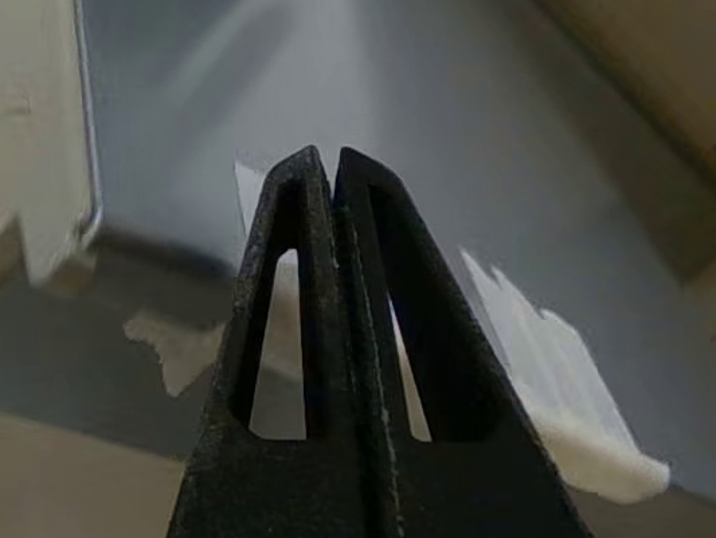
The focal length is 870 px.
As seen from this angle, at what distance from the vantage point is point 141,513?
47.95 inches

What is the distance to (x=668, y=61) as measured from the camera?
1.03 meters

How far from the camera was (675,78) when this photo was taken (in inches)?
41.26

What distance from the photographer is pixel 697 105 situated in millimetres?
1107

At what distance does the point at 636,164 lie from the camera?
104.4cm

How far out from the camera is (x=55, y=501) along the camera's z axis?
44.49 inches

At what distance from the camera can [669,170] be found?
3.595ft
